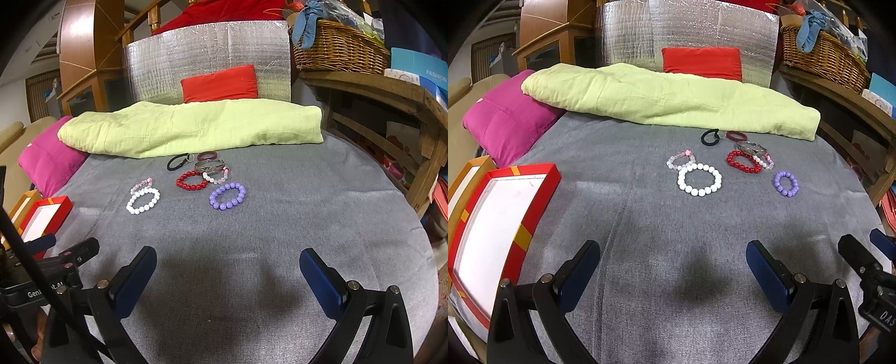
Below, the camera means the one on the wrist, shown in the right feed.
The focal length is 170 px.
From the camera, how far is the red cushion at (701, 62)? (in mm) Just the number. 675
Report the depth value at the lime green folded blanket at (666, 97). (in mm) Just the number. 357
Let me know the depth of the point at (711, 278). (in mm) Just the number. 151
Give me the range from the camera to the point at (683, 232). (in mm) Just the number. 189
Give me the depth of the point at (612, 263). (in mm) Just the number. 161
